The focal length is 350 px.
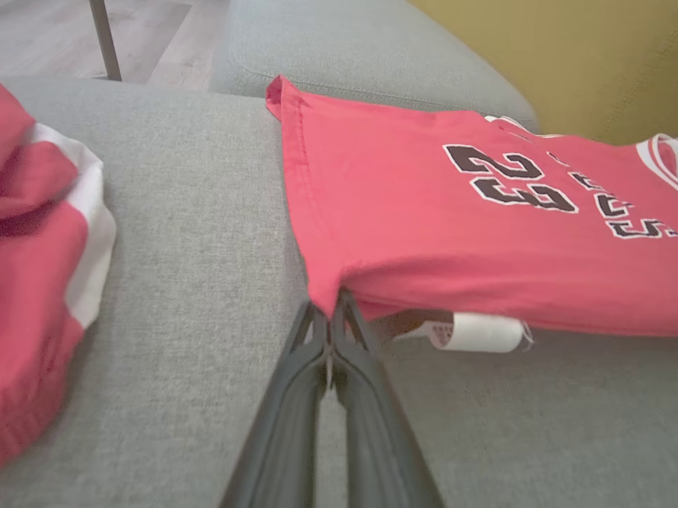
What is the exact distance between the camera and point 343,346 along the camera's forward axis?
79mm

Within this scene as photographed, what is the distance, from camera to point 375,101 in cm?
52.2

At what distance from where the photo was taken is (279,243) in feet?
0.608

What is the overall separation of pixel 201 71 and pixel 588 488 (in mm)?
1493

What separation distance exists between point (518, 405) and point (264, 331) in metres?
0.116

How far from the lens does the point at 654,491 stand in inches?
5.51

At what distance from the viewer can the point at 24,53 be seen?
1.100m

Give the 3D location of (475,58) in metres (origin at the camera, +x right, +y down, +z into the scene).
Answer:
(0.290, -0.418, 0.759)

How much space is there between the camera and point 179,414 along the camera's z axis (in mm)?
120

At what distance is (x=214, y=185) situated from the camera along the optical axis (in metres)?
0.211

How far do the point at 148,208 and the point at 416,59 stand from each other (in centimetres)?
55.0

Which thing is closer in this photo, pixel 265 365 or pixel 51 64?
pixel 265 365

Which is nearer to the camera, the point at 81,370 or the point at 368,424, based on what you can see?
the point at 368,424

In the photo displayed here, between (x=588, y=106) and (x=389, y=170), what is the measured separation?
56.4 centimetres

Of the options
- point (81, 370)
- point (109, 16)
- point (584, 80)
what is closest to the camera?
point (81, 370)

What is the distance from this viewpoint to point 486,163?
0.271m

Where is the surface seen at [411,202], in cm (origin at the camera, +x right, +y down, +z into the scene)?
(4.0, -2.9, 19.7)

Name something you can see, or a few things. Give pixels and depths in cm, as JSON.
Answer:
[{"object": "small white label", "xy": [480, 332], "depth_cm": 11.9}]
